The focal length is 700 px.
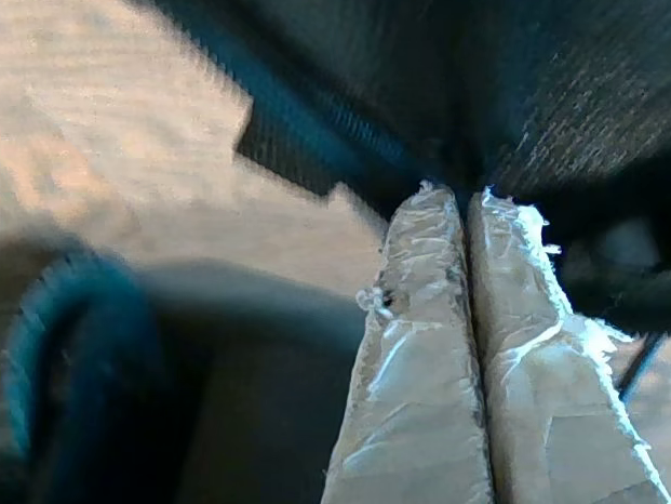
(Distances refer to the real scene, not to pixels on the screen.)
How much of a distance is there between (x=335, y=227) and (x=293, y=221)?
0.93 inches

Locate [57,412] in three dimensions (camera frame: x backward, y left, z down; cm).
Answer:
(-34.9, 13.5, 7.8)

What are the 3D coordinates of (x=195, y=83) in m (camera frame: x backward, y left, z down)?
(-0.309, 0.061, -0.073)

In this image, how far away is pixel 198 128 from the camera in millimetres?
331

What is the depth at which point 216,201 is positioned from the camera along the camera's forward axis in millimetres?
376

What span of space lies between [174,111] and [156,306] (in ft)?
0.540

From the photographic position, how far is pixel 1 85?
314mm

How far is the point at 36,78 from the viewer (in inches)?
12.20

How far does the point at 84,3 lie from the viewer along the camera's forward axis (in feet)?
0.908

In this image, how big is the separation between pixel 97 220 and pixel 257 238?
86 mm

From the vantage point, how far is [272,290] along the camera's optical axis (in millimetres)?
443

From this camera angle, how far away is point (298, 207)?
0.380 m

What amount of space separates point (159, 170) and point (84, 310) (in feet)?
0.302

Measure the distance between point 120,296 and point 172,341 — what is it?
0.173 ft

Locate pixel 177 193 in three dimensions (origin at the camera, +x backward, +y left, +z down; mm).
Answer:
(-372, 82, -31)

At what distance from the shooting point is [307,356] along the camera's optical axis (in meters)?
0.461

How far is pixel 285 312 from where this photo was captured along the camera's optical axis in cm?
46.1
